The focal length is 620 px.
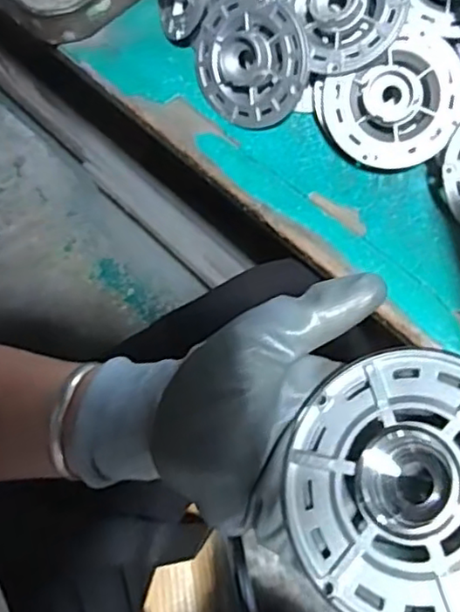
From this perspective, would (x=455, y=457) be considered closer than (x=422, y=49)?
Yes

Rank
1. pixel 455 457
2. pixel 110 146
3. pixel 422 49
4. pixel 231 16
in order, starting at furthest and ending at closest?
pixel 110 146, pixel 231 16, pixel 422 49, pixel 455 457

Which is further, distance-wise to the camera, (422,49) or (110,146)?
(110,146)

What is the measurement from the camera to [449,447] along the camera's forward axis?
0.829 ft

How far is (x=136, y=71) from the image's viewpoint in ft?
1.84

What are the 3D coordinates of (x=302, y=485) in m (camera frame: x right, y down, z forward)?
(0.034, 0.076, 0.280)

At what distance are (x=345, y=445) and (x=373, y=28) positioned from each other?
1.103ft

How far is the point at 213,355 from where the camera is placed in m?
0.30

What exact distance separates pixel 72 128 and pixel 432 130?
0.81 metres

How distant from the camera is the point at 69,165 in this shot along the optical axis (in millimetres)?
1343

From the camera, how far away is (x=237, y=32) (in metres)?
0.49

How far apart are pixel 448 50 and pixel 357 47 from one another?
0.07 m

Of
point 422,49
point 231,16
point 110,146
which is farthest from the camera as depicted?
point 110,146

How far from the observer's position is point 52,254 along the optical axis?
128.7 cm

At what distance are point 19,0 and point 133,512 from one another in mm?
451

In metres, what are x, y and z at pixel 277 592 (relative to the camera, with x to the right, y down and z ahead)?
(0.086, 0.457, 1.072)

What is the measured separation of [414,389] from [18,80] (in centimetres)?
109.7

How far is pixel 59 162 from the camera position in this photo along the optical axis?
1.35 meters

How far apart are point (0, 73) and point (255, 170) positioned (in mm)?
851

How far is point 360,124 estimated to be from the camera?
1.568 feet

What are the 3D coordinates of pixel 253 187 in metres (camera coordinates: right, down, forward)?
(0.022, -0.102, 0.517)

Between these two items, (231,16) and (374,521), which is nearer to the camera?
(374,521)

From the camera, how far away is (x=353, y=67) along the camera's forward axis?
0.47 meters
